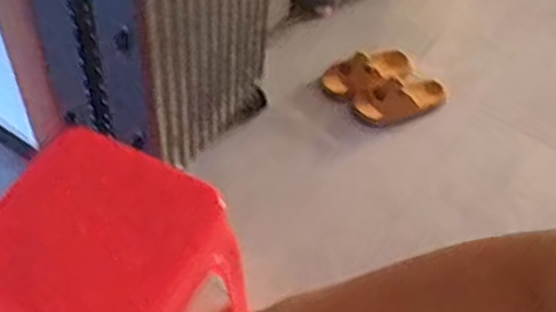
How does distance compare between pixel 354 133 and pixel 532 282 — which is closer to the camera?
pixel 532 282

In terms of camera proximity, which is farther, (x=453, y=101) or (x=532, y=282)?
(x=453, y=101)

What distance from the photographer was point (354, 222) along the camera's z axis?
180.5 centimetres

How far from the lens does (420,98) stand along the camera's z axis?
1.751 m

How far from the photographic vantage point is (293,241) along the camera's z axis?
74.92 inches

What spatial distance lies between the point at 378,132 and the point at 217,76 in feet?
1.523

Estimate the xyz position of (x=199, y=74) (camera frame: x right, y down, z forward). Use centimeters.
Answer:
(-15.6, -16.2, 140.7)

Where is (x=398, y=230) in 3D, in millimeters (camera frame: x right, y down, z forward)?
(297, 183, 1766)

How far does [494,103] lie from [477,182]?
20.1 centimetres

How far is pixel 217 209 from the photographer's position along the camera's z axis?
3.370ft

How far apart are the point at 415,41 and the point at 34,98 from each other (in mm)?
933

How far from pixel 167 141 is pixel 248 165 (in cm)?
51.2

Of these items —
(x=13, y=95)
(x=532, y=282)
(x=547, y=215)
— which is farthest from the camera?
(x=547, y=215)

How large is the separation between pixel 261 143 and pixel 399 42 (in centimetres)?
43.5

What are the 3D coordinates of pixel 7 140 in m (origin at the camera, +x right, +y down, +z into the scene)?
(-0.625, -0.037, 1.607)

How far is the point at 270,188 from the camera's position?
1895mm

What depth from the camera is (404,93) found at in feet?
5.702

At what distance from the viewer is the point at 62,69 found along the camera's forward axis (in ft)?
4.415

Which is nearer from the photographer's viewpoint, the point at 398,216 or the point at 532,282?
the point at 532,282

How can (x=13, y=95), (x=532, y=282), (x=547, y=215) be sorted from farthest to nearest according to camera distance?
(x=547, y=215)
(x=13, y=95)
(x=532, y=282)

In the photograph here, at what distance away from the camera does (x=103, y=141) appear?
99.8 centimetres

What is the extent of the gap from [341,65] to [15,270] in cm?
104.1

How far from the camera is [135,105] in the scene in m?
1.284
